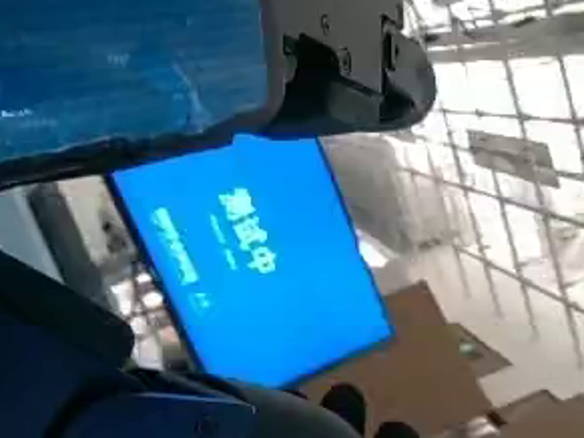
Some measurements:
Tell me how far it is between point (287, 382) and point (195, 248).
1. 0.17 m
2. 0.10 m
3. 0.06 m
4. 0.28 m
4.

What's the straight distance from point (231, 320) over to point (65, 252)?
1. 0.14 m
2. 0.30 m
2.

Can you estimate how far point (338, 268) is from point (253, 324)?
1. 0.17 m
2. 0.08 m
1.

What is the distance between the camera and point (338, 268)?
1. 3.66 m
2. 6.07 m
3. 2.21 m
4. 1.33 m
4.

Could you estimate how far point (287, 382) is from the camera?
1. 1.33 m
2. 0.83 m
1.

